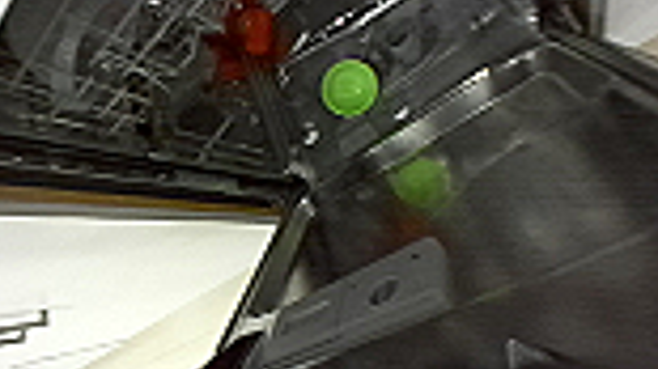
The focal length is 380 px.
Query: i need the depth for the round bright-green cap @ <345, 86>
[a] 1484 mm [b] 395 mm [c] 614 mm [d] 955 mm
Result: c
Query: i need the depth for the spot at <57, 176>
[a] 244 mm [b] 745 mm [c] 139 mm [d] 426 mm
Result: d
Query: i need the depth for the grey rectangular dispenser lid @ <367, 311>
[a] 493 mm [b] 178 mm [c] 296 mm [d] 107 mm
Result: c
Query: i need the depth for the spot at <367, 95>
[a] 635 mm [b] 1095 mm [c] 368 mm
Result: a
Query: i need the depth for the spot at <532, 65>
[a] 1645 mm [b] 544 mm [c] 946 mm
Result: b
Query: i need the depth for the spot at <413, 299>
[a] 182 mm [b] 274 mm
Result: b
